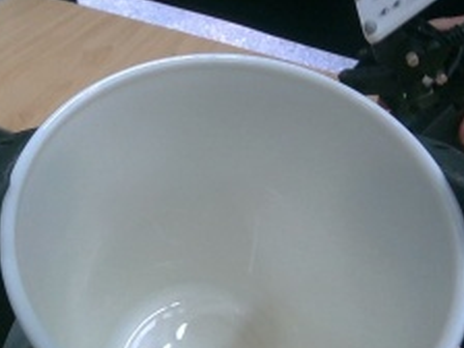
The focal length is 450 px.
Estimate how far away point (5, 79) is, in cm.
40.8
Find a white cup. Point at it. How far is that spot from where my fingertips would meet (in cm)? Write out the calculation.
Where the fingertips would meet: pixel (212, 173), depth ≈ 11.4 cm
White cup: pixel (237, 255), depth ≈ 11.6 cm
Forward = object depth − fingertip depth = 11.6 − 11.4 = 0.2 cm
Right of the fingertips ≈ 0.7 cm
Down from the fingertips ≈ 2.2 cm
Total distance = √(forward² + right² + down²) = √(0.2² + 0.7² + 2.2²) = 2.3 cm
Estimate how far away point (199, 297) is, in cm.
12.5
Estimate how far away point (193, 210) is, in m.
0.11
